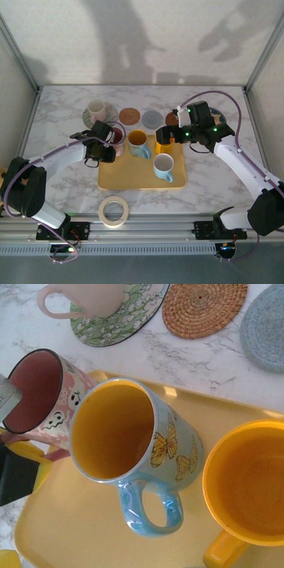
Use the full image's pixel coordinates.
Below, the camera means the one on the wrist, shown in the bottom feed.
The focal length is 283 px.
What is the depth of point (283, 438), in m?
0.204
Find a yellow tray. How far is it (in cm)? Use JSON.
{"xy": [109, 554], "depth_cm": 32.6}
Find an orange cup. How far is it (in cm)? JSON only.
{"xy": [270, 483], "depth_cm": 25.9}
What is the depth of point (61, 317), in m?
0.405
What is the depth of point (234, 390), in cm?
30.5
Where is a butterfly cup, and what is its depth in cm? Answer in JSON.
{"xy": [123, 433], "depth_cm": 29.6}
